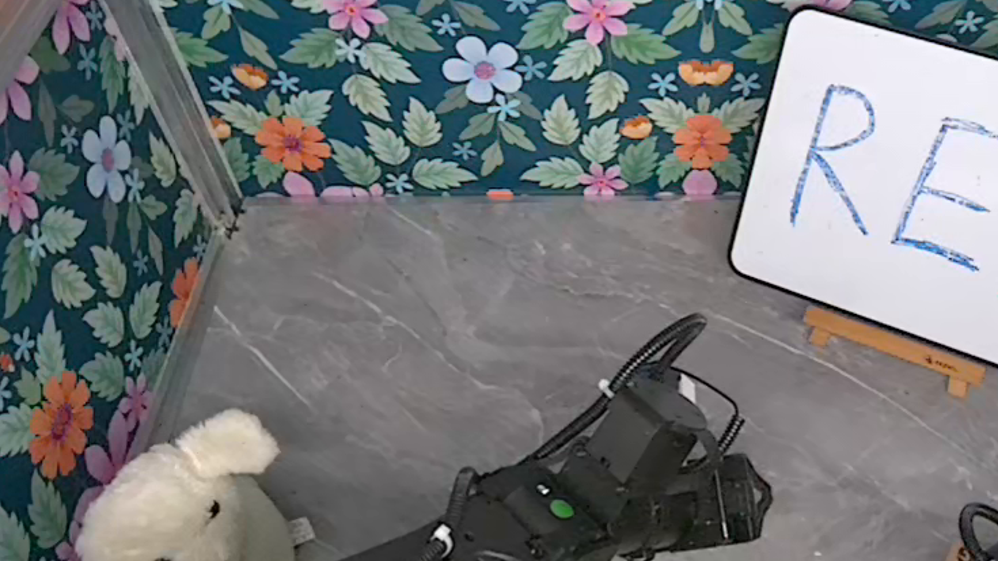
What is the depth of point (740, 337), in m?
1.103
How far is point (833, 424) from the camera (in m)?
1.035
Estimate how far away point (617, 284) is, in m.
1.151
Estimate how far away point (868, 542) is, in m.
0.948
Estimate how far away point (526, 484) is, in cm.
63.0
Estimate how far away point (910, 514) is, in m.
0.969
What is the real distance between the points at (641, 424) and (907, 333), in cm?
48.2
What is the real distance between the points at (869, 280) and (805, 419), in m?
0.159
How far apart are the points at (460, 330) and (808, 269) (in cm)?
39.1
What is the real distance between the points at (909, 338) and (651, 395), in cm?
45.4
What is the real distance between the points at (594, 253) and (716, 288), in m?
0.153
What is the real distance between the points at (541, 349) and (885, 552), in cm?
41.6
